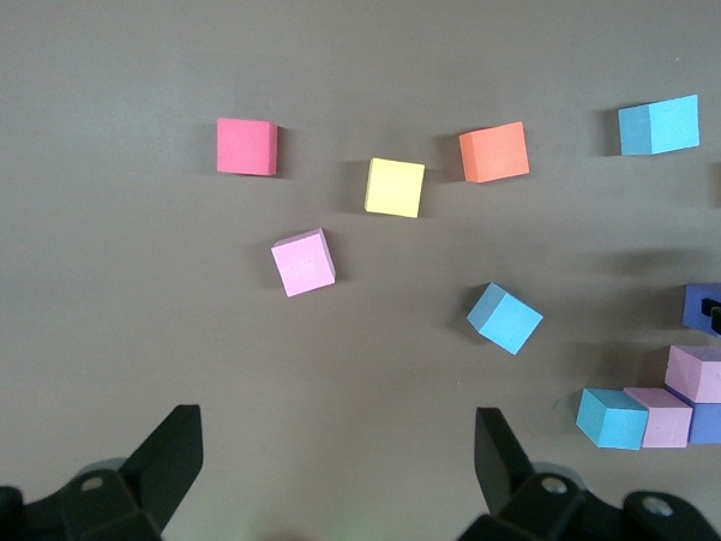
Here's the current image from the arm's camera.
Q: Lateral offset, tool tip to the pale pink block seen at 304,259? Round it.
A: Left by 7 cm.
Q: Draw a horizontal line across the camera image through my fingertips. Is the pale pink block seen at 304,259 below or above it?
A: Above.
